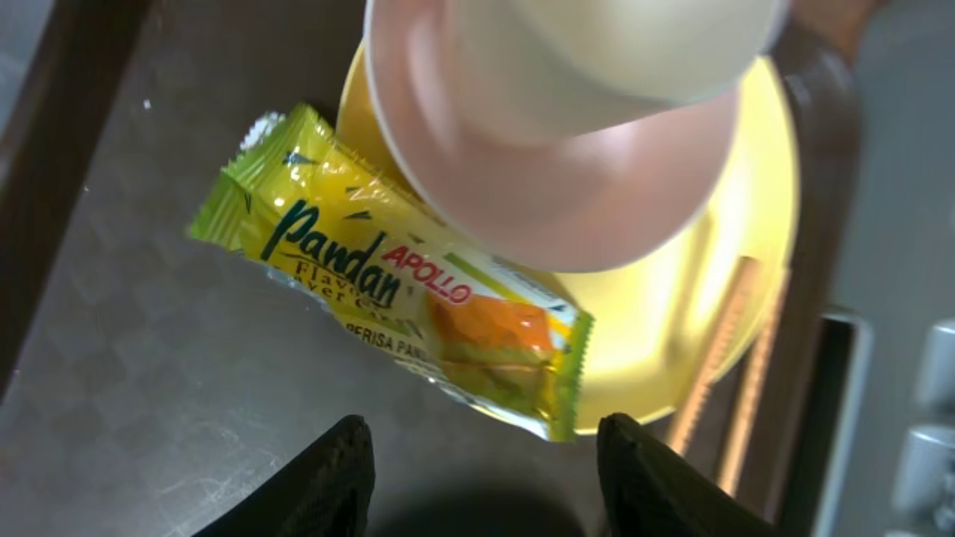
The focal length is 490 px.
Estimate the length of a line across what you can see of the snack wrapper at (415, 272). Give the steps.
Actual span: about 13.2 cm
Endpoints: (233, 161), (579, 373)
Apparent span = sqrt((579 - 233)^2 + (373 - 161)^2) = 406 px
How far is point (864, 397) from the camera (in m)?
0.197
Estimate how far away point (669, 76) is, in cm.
10.2
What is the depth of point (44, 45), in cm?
13.7
